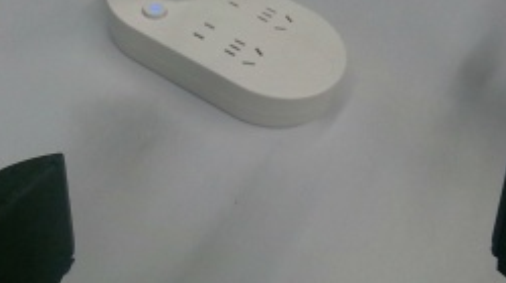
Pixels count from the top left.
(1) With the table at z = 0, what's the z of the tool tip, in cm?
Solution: 13.3
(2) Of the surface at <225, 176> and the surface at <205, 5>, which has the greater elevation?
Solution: surface at <205, 5>
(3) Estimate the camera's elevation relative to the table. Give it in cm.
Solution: 22.7
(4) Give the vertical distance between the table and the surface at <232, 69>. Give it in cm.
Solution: 3.1
